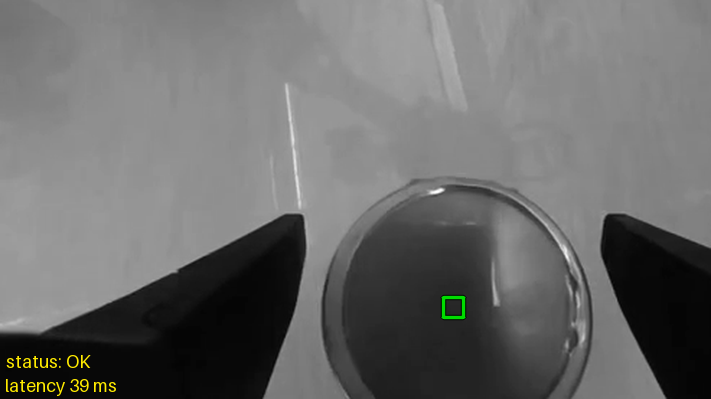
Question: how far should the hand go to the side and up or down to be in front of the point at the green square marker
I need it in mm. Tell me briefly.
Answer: 2 mm to the left and 9 mm down should do it.

